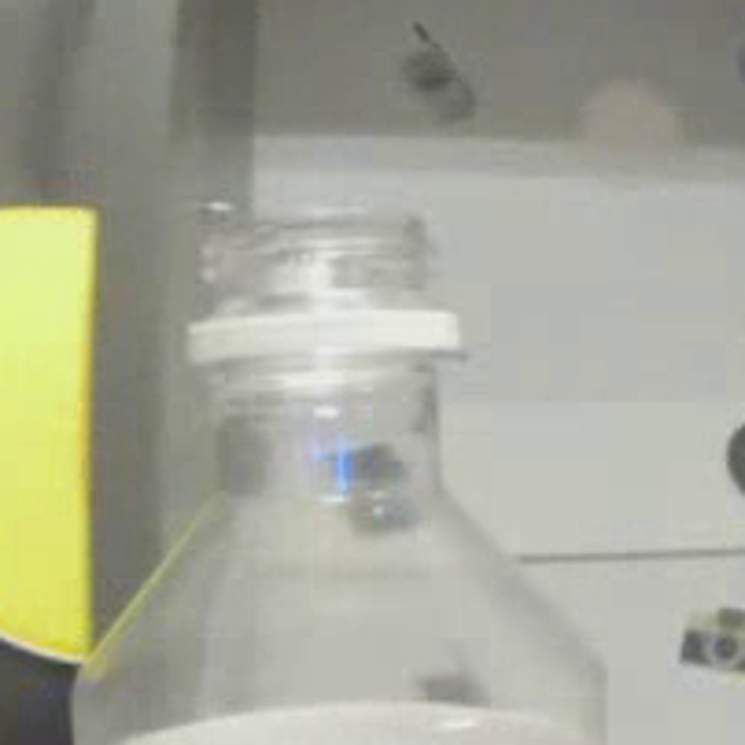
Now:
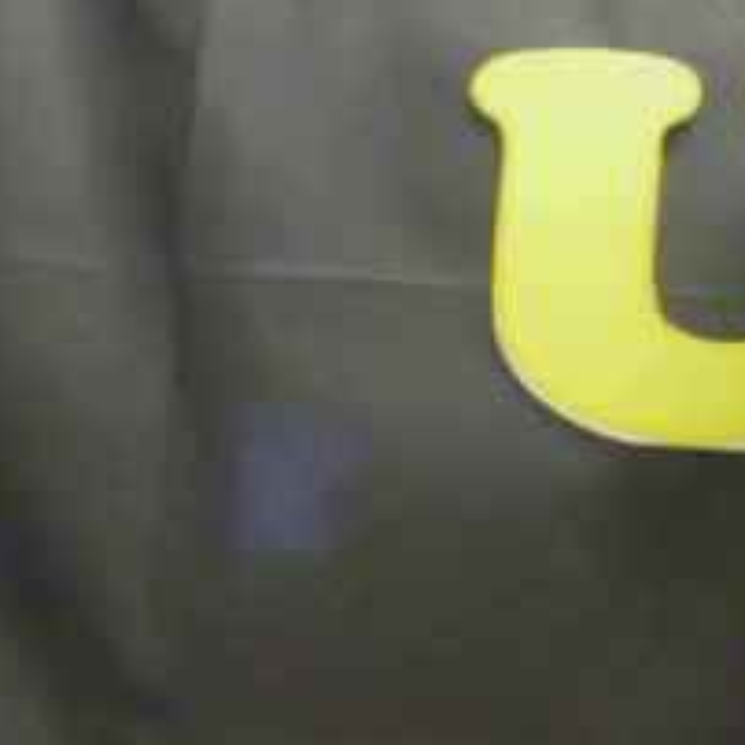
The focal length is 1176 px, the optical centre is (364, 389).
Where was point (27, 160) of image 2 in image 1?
out of view
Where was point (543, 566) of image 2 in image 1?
out of view
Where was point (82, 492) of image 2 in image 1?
out of view
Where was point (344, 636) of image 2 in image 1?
out of view
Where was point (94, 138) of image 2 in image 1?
out of view
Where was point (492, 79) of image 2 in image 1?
out of view
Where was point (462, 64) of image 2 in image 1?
out of view
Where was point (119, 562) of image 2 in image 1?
out of view
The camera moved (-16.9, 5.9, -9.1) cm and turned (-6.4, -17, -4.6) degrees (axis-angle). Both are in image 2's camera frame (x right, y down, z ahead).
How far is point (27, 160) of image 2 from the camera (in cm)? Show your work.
Match in image 1: out of view, so can't triangulate
Depth by eye ≈ 93.2 cm
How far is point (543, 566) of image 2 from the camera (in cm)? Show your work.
Match in image 1: out of view, so can't triangulate
Depth by eye ≈ 82.8 cm
